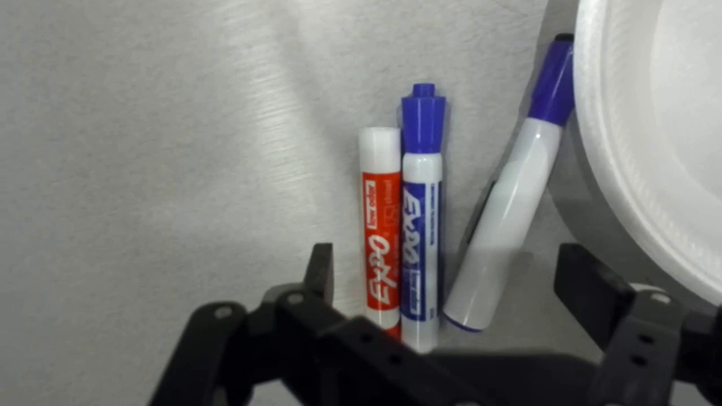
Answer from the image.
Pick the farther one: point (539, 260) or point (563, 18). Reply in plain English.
Out of point (539, 260) and point (563, 18), the one further from the camera is point (539, 260).

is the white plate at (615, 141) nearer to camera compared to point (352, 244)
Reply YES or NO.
YES

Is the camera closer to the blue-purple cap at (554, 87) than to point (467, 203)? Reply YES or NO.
YES

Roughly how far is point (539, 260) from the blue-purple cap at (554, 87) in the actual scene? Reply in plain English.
Measured in 3D, the distance from point (539, 260) to the blue-purple cap at (554, 87) is 7.9 cm.

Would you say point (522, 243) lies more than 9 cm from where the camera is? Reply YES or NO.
YES

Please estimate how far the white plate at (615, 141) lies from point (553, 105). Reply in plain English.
From the white plate at (615, 141) to point (553, 105) it is 2.6 cm.

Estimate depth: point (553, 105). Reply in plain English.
In camera coordinates, point (553, 105) has a depth of 16.0 cm.

